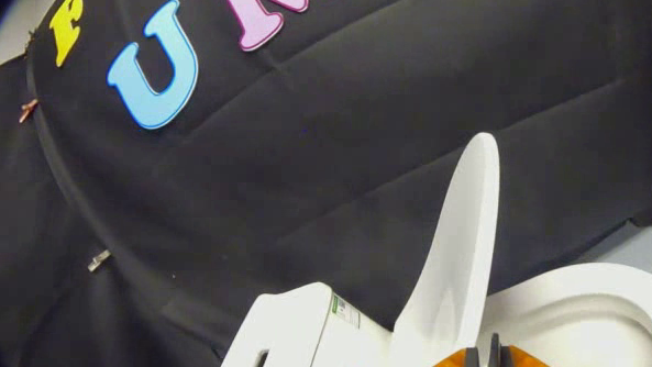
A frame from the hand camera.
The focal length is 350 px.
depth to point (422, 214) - 882 mm.
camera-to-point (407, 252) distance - 951 mm.
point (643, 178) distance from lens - 677 mm.
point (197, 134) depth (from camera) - 922 mm.
